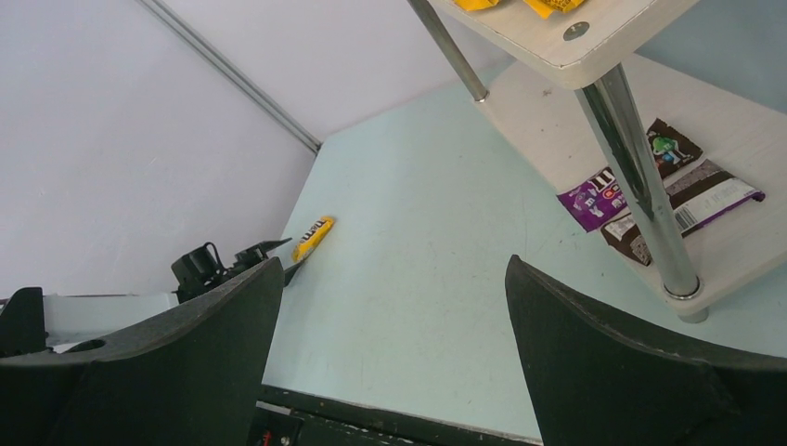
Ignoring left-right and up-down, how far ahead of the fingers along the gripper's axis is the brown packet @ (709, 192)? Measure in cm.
~17.0 cm
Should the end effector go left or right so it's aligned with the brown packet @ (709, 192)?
right
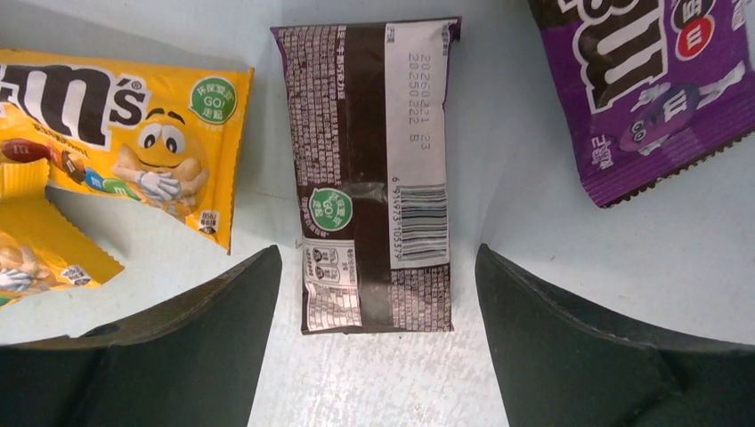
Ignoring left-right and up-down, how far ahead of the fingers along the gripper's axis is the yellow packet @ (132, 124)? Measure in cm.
~2.2 cm
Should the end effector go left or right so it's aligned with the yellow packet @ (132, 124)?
left
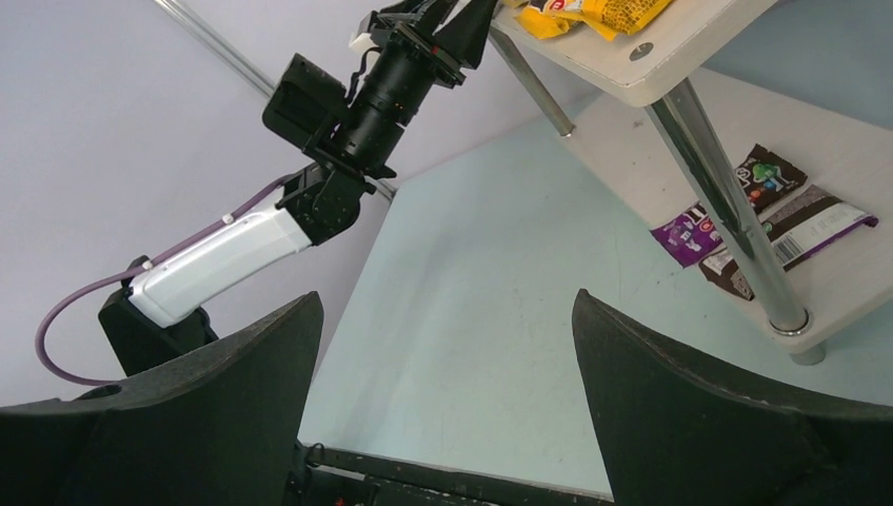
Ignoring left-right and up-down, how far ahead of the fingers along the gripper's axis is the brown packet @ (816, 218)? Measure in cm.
~18.1 cm
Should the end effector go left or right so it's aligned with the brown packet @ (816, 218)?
right
